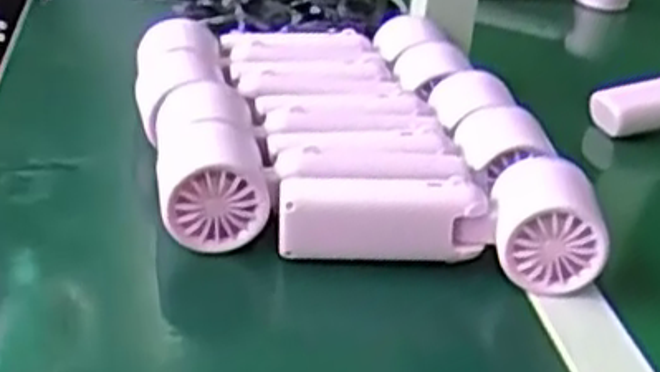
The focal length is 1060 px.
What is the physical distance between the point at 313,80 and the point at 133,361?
0.255 metres

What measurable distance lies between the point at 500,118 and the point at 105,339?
258 millimetres

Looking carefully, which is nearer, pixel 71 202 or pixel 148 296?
pixel 148 296

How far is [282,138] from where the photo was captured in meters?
0.598

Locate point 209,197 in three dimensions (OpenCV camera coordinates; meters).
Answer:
(-0.061, 0.006, 0.539)

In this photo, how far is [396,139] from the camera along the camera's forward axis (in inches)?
23.34

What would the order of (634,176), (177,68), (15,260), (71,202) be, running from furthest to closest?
(634,176) → (177,68) → (71,202) → (15,260)

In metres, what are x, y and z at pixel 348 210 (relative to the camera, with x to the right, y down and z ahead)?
(0.009, 0.012, 0.534)

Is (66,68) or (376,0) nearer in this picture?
(66,68)

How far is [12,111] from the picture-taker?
2.322 ft

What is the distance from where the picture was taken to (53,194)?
0.610 metres

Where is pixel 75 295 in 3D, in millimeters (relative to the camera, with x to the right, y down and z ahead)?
(-124, 53, 523)

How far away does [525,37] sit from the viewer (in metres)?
1.080

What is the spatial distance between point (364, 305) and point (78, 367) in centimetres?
15.9

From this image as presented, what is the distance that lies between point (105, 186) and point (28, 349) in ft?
0.543

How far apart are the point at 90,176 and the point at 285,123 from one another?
12.4cm

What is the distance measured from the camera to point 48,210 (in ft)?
1.948

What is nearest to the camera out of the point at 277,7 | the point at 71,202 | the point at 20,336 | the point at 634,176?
the point at 20,336

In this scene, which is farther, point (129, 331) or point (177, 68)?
point (177, 68)

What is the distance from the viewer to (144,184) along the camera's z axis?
0.635 meters

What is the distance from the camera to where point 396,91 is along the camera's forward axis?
2.144ft

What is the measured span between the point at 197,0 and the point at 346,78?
0.299 meters

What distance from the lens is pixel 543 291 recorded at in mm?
539
